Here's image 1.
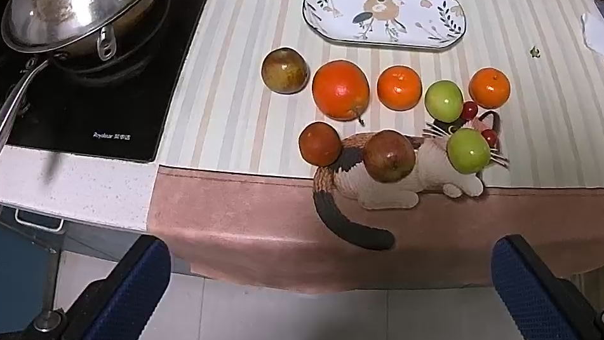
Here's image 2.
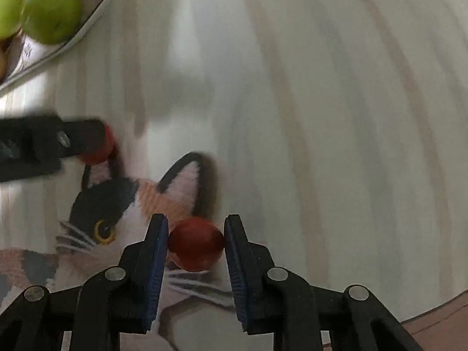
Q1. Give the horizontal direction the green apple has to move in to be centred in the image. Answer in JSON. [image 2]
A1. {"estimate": "right"}

